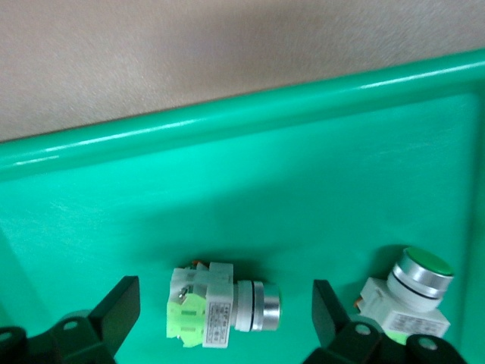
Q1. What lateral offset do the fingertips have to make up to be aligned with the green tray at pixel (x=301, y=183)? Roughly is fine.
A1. Right: 4 cm.

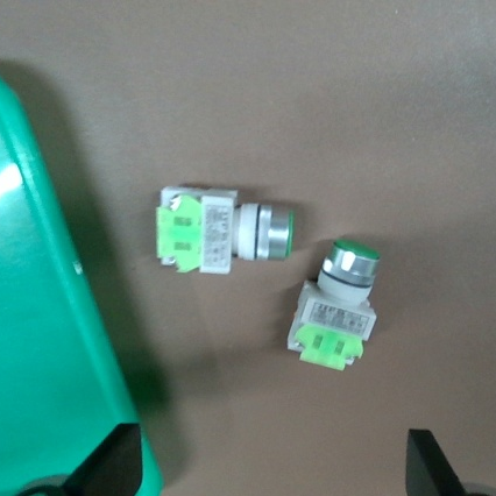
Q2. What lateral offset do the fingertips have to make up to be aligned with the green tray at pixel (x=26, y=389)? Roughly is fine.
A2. Left: 15 cm.

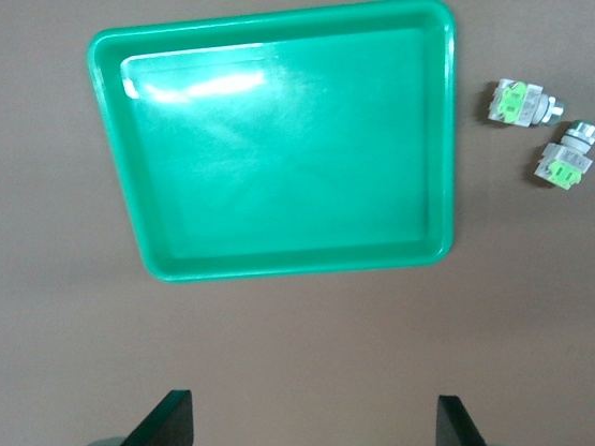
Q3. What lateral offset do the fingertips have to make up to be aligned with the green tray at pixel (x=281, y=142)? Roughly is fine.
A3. Left: 5 cm.

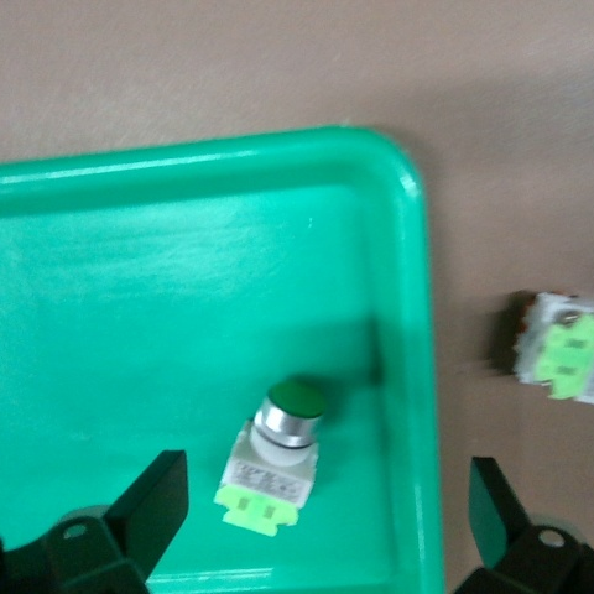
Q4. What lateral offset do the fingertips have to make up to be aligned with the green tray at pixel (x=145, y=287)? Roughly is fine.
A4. Left: 8 cm.

